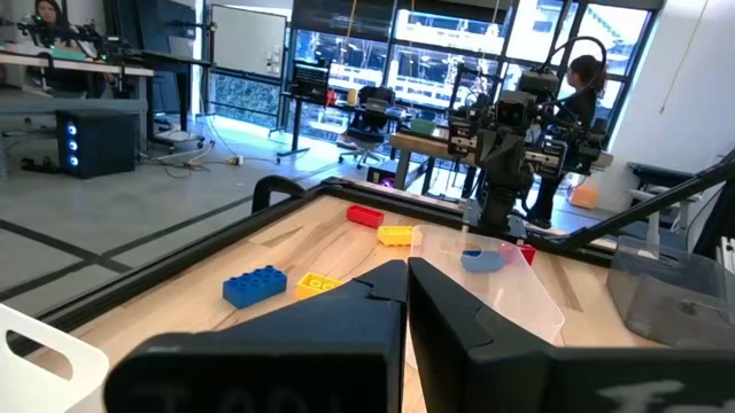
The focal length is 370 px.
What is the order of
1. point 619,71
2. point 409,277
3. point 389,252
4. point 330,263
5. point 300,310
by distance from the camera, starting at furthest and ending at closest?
point 619,71 → point 389,252 → point 330,263 → point 409,277 → point 300,310

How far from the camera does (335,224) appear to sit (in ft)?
2.207

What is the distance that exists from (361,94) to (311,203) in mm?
3238

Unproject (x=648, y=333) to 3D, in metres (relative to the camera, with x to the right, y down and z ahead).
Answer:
(0.365, 0.162, 0.484)

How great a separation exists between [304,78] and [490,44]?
78.92 inches

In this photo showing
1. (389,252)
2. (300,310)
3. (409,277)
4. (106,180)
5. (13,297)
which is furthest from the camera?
(106,180)

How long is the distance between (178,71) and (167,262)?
4143 mm

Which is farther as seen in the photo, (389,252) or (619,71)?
(619,71)

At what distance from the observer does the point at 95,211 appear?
235.4 cm

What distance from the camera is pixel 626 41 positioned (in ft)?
12.489

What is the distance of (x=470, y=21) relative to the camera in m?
3.821

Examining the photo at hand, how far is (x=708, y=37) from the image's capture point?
344.0cm

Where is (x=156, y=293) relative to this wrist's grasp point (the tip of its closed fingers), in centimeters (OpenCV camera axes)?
(-24.0, 7.0, 28.7)

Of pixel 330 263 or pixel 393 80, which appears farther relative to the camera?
pixel 393 80

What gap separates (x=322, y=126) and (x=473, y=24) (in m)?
2.005

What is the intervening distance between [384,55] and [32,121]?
10.586 ft

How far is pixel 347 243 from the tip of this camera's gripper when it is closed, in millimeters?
495

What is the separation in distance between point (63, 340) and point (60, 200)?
289.4cm

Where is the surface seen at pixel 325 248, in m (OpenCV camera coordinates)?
(-0.070, 0.059, 0.572)

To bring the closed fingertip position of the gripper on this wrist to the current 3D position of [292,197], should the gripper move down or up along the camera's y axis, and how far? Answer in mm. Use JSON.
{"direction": "up", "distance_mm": 43}

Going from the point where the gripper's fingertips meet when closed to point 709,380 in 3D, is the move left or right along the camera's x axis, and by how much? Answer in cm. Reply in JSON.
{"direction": "right", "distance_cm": 2.2}

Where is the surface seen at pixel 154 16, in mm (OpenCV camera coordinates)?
(-2199, -1966, 3732)

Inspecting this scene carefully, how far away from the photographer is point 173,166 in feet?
11.322

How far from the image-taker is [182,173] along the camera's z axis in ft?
10.893

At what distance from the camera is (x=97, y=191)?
265.7 cm

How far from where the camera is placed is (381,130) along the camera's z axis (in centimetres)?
374.0
